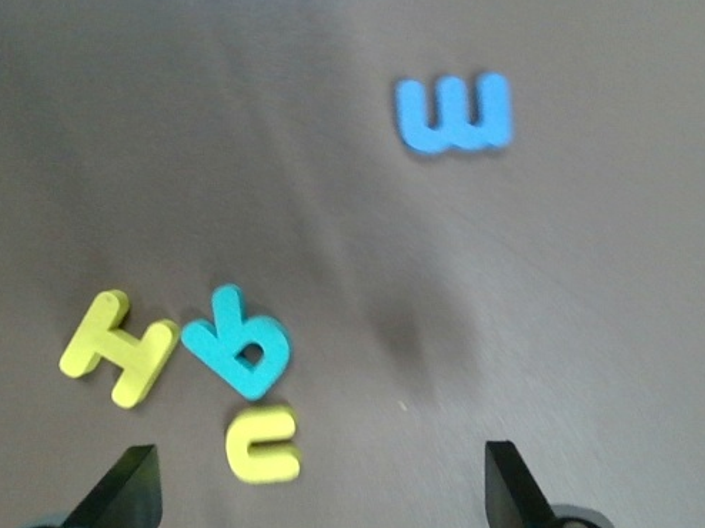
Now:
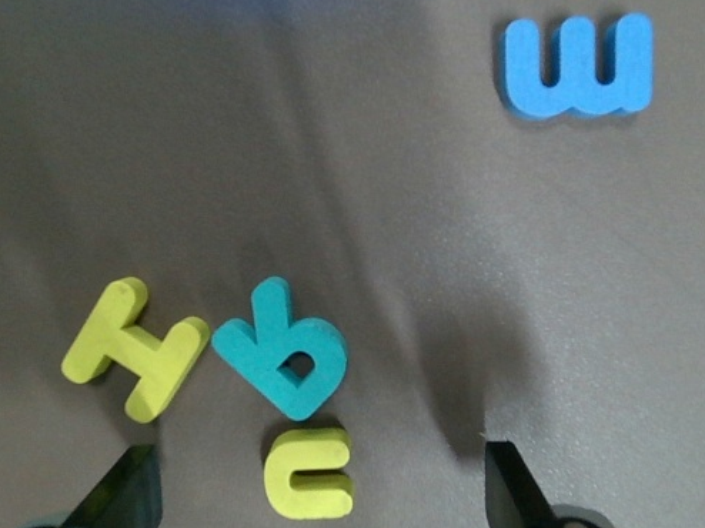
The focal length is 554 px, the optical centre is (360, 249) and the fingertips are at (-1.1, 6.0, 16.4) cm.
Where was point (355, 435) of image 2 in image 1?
[299, 410]
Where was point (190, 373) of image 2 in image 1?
[165, 364]
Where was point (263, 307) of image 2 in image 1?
[221, 309]
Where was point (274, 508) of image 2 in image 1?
[235, 474]
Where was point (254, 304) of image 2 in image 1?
[214, 307]
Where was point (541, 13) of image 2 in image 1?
[426, 75]
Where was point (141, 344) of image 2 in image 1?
[125, 342]
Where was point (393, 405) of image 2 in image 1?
[328, 384]
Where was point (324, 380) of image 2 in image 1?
[272, 365]
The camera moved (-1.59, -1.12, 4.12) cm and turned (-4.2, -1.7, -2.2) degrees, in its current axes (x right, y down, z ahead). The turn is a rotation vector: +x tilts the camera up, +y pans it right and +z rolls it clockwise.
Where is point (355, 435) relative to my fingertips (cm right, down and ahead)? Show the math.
In image 1: (299, 410)
Lens distortion: small
Without the rotation = (299, 410) rotated by (4.2, 1.7, 2.2) degrees = (311, 364)
Disparity in y = 364 − 435 = -71 px
Pixels from centre = 364 − 249 = 115 px
Depth = (focal length × move down − pixels from centre × move ahead) ÷ disparity = (554 × (-1.12) − 115 × 4.12) ÷ (-71) = (-620.48 − 473.8) ÷ (-71) = -1094.28 ÷ (-71) = 15.4 cm
Right of the camera = (x − centre x) × depth ÷ focal length = (355 − 360) × 15.4 ÷ 554 = -0.1 cm
Down from the camera = (y − centre y) × depth ÷ focal length = (435 − 249) × 15.4 ÷ 554 = 5.2 cm
From the fingertips = (right, down, depth) − fingertips = (-0.1, 5.2, 15.4) − (-1.1, 6.0, 16.4) = (1.0, -0.8, -1.0) cm
Would closing now pinch that exact spot? yes
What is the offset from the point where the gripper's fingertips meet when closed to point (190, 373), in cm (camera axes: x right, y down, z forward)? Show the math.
In image 1: (165, 364)
Lens distortion: small
Without the rotation = (165, 364) rotated by (4.2, 1.7, 2.2) degrees = (182, 314)
Disparity in y = 314 − 373 = -59 px
Pixels from centre = 314 − 249 = 65 px
Depth = (focal length × move down − pixels from centre × move ahead) ÷ disparity = (554 × (-1.12) − 65 × 4.12) ÷ (-59) = (-620.48 − 267.8) ÷ (-59) = -888.28 ÷ (-59) = 15.1 cm
Right of the camera = (x − centre x) × depth ÷ focal length = (190 − 360) × 15.1 ÷ 554 = -4.6 cm
Down from the camera = (y − centre y) × depth ÷ focal length = (373 − 249) × 15.1 ÷ 554 = 3.4 cm
From the fingertips = (right, down, depth) − fingertips = (-4.6, 3.4, 15.1) − (-1.1, 6.0, 16.4) = (-3.5, -2.6, -1.3) cm
Would closing now pinch that exact spot? no
